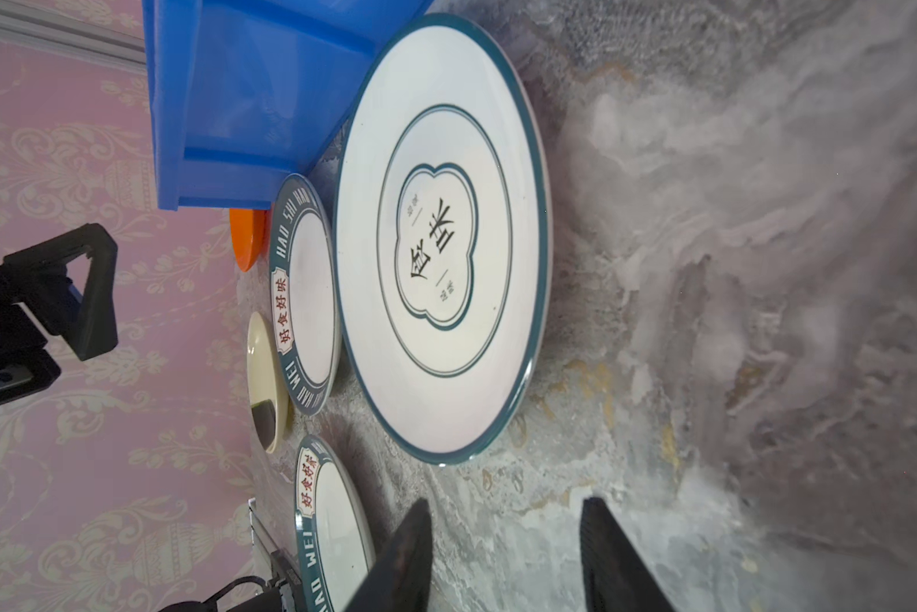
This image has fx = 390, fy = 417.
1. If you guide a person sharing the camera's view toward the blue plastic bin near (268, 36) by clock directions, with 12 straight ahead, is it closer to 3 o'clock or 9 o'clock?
9 o'clock
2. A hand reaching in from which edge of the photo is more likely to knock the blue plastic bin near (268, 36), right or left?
left
